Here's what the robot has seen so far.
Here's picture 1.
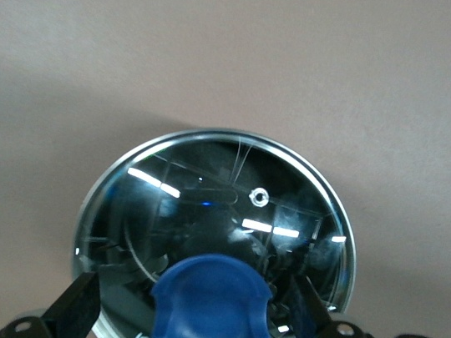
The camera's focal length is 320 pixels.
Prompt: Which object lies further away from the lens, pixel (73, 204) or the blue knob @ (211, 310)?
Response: pixel (73, 204)

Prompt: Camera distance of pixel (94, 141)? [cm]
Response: 26.6 cm

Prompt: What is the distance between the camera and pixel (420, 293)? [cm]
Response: 29.5 cm

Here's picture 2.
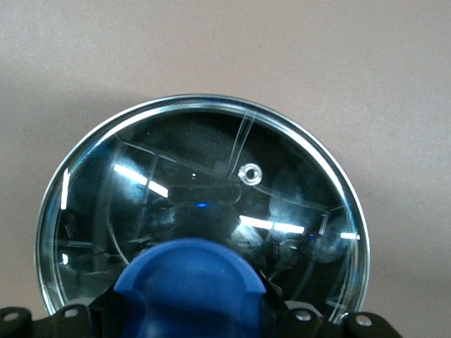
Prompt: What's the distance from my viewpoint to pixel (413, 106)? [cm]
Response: 24.3 cm

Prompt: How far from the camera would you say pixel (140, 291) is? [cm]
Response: 12.6 cm

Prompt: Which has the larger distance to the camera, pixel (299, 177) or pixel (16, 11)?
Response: pixel (16, 11)

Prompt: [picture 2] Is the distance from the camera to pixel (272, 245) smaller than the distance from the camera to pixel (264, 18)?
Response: yep

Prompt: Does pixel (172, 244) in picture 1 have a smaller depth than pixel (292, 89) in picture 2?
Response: yep

